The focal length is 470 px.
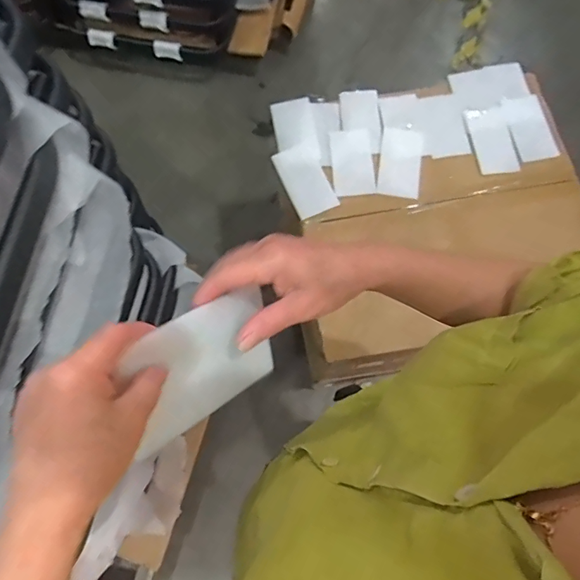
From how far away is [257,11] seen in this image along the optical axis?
1590mm

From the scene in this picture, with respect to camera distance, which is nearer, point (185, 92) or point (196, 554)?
point (196, 554)

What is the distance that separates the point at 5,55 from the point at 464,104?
83.4cm

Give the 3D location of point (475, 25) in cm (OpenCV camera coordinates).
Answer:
(78.5, -111.6, 197.2)

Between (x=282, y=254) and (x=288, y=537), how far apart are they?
175 millimetres

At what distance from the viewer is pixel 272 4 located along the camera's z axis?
5.281 ft

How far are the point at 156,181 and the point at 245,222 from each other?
350 millimetres

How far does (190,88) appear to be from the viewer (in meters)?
1.657

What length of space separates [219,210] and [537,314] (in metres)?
1.485

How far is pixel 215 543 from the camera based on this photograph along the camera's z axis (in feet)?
4.006

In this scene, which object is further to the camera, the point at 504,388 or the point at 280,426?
the point at 280,426

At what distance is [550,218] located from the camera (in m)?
0.925

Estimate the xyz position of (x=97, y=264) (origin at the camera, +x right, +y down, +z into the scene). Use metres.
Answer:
(-0.253, -0.033, 0.613)

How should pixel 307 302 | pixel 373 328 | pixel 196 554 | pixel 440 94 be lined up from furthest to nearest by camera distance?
1. pixel 196 554
2. pixel 440 94
3. pixel 373 328
4. pixel 307 302

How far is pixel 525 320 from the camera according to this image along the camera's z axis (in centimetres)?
27.8

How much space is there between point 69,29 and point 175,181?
24.09 inches

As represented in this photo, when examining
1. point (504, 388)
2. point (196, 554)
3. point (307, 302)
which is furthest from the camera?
point (196, 554)

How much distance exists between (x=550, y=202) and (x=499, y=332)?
774 millimetres

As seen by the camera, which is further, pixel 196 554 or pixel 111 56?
pixel 111 56

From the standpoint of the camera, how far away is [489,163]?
1019 millimetres

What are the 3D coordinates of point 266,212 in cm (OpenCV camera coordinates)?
(-8.2, -27.6, 166.4)

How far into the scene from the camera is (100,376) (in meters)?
0.253

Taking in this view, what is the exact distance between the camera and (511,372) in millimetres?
254
